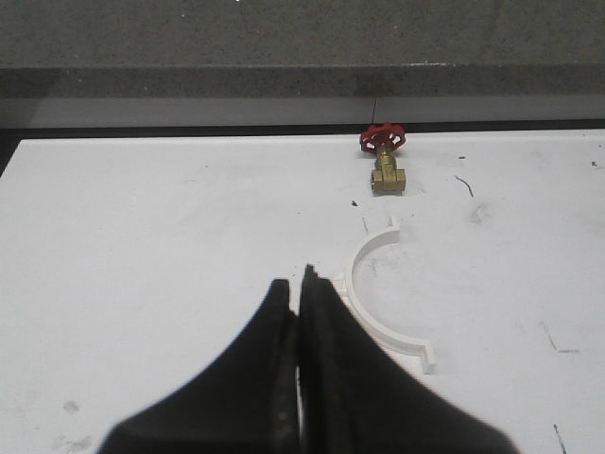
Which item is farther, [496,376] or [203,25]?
[203,25]

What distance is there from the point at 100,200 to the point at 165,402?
46.3cm

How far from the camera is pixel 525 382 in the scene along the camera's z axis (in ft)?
1.193

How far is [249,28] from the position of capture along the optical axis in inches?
21.08

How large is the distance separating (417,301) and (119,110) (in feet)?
1.262

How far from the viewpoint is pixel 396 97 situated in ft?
1.726

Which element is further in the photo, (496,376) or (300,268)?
(300,268)

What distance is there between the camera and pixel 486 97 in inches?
20.90

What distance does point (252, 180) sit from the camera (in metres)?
0.507

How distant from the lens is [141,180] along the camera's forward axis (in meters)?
0.506

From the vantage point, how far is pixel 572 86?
0.510m

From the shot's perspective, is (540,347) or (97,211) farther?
(97,211)

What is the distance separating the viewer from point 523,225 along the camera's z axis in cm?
46.7

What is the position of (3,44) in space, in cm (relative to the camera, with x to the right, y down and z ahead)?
(-32.9, -17.7, 51.2)

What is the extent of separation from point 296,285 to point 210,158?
194 mm

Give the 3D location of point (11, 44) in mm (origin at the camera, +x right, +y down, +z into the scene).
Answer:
(-320, -177, 512)

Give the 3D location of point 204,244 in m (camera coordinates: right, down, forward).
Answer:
(-0.096, 0.037, 0.450)

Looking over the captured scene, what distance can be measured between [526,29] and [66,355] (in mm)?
569

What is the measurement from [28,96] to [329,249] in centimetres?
37.0

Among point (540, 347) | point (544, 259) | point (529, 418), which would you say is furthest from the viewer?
point (544, 259)

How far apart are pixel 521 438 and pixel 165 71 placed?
45.7 cm

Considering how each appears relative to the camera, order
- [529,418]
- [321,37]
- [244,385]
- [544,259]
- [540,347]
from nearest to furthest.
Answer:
[244,385]
[529,418]
[540,347]
[544,259]
[321,37]

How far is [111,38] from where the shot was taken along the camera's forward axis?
0.520 meters
